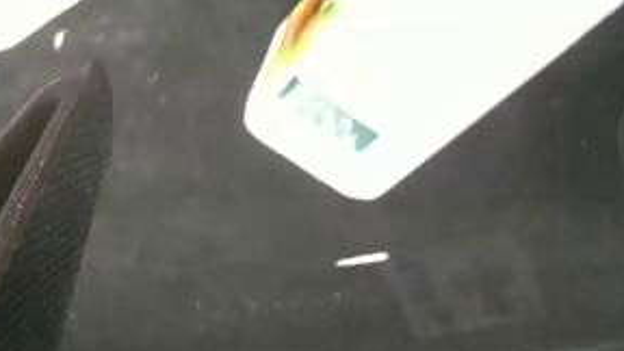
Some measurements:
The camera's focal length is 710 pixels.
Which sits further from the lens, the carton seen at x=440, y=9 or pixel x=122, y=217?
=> That's pixel x=122, y=217.
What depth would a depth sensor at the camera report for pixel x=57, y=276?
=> 4.2 inches from the camera.
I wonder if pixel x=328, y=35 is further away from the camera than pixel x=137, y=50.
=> Nope.
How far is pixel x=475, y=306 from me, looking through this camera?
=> About 10.2 inches.
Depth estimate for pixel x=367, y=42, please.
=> Maybe 5.7 inches.
